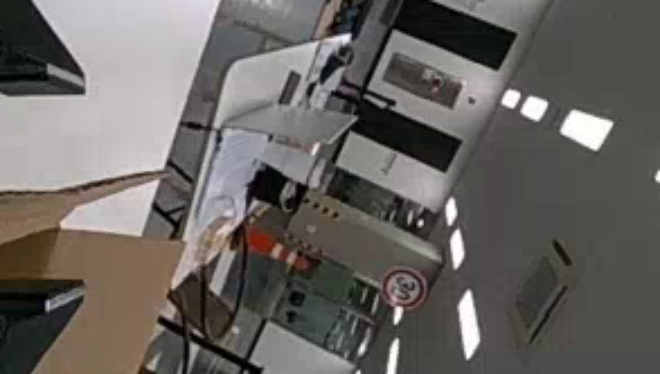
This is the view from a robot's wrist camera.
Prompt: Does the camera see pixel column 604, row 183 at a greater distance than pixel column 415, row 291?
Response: No.

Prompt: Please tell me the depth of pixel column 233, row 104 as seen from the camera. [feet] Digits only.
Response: 3.5

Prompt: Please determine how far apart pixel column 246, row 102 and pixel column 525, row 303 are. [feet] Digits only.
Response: 12.7

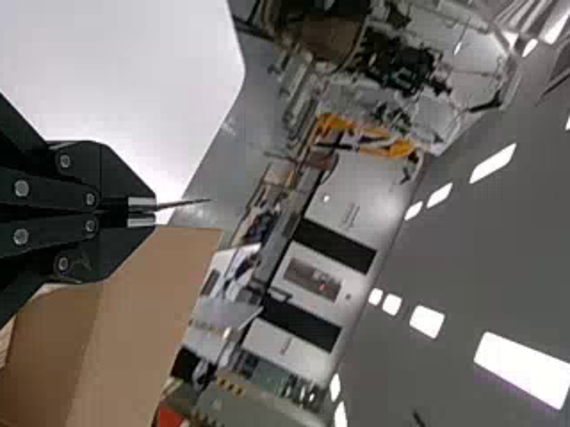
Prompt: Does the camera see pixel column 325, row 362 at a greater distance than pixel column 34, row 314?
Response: Yes.

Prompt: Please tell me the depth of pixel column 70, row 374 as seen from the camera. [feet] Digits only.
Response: 1.4

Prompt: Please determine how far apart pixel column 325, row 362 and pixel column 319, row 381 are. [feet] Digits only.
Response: 1.5

